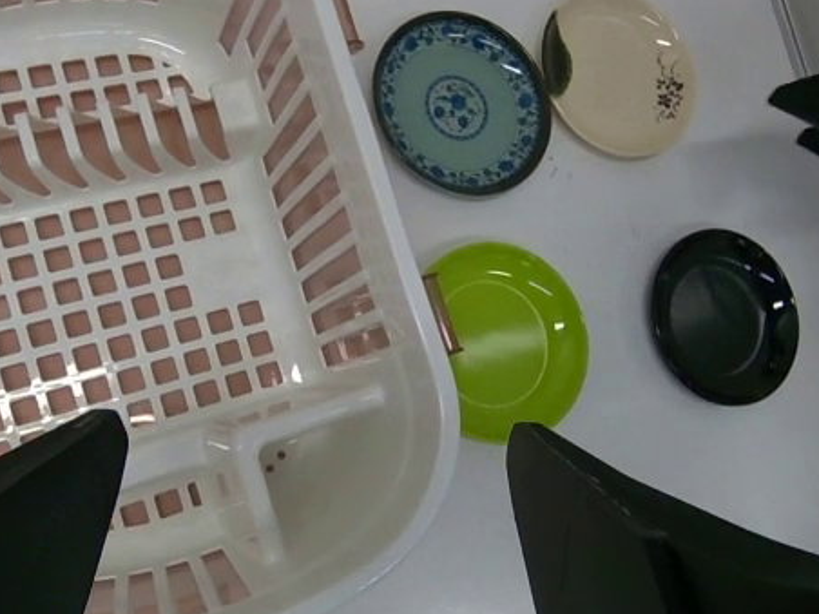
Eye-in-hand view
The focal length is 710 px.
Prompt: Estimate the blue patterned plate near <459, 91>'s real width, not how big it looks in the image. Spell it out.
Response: Fifteen centimetres.

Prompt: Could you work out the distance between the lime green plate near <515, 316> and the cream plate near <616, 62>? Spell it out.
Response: Twenty-six centimetres.

